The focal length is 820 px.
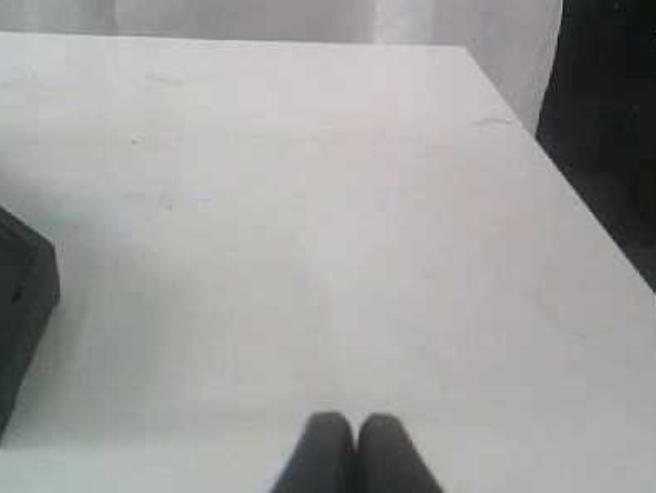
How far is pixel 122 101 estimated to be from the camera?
58.3 cm

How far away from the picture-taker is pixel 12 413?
333 millimetres

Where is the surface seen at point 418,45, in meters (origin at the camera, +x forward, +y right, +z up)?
(0.725, 0.079, 0.176)

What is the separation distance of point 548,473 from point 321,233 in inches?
7.55

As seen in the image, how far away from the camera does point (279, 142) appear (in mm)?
551

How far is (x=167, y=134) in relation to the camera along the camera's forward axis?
0.546m

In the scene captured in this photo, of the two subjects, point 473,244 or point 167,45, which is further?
point 167,45

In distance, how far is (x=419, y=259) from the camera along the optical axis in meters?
0.448

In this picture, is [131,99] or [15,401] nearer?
[15,401]

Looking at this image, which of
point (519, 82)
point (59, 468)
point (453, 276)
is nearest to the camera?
point (59, 468)

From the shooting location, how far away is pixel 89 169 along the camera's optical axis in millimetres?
501

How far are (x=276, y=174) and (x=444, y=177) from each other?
0.109 m

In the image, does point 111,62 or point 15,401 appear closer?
point 15,401

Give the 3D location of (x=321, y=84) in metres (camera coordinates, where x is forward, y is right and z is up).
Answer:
(0.638, -0.005, 0.125)

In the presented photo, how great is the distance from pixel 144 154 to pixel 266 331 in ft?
0.615

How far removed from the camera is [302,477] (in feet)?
0.314

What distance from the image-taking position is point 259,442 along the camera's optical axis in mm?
330

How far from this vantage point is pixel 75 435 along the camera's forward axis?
0.326 m

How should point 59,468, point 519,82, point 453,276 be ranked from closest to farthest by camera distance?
point 59,468 < point 453,276 < point 519,82

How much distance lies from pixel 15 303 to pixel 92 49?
353mm

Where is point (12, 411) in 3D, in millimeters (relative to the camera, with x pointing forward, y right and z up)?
(334, -126, -66)

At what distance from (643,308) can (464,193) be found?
0.135m

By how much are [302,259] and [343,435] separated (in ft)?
1.088
